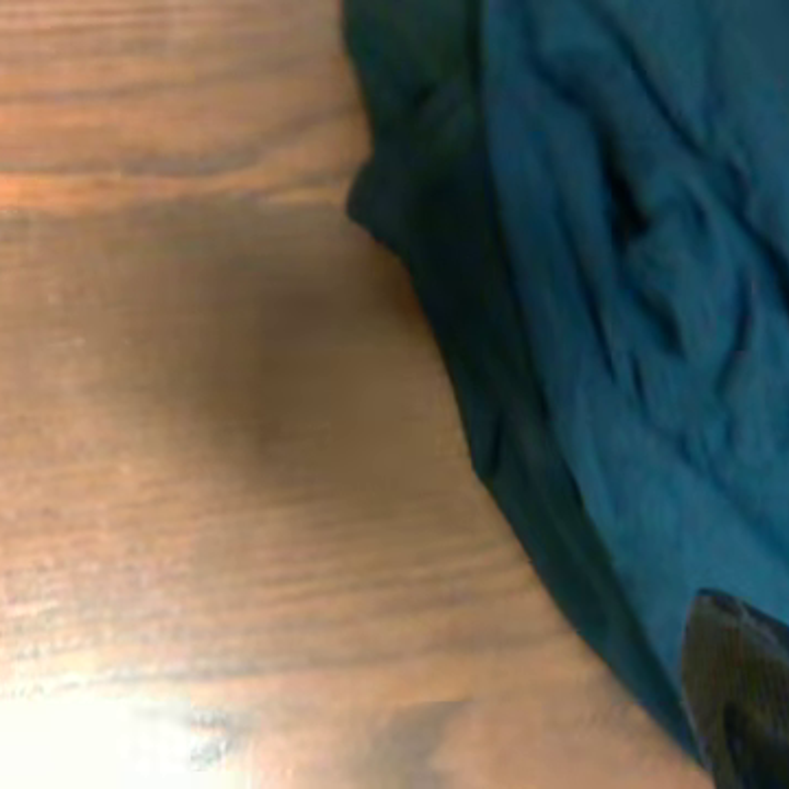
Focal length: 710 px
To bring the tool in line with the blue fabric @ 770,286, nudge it right.
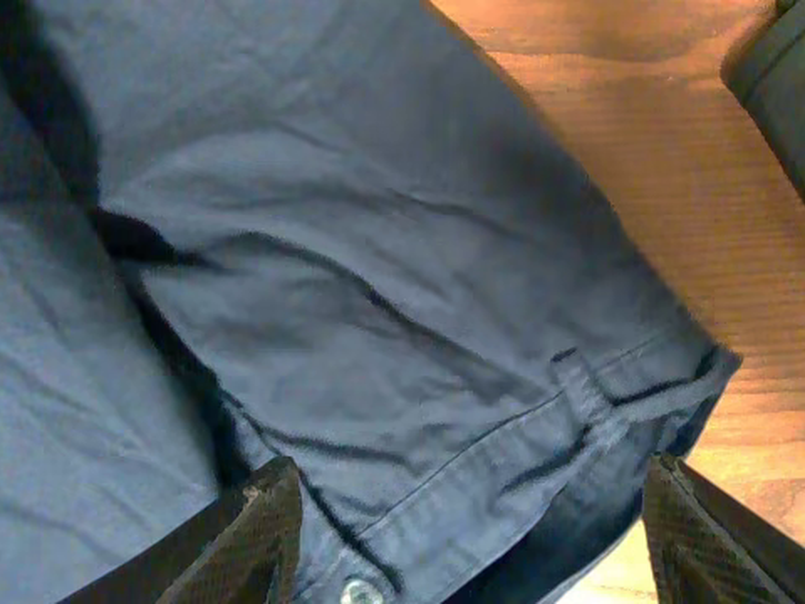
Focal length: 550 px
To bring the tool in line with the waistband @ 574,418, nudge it right.
